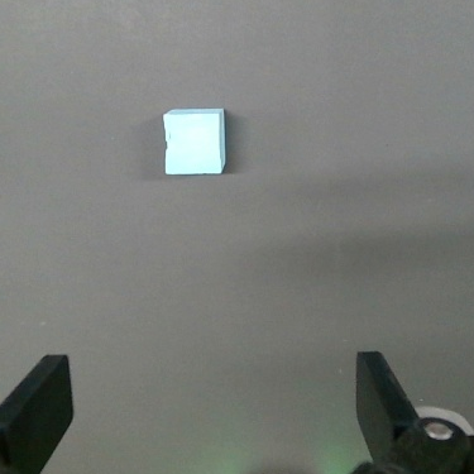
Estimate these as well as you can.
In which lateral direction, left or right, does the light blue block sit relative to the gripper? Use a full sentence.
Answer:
To reach the light blue block, the hand has to go left.
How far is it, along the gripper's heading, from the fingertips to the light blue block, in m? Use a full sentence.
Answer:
The forward distance from the fingertips along the gripper's pointing direction to the light blue block is 0.351m.
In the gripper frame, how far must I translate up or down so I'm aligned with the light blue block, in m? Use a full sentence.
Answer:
The up/down move of the end effector in its own frame that lines it up with the light blue block is 0.103m up.
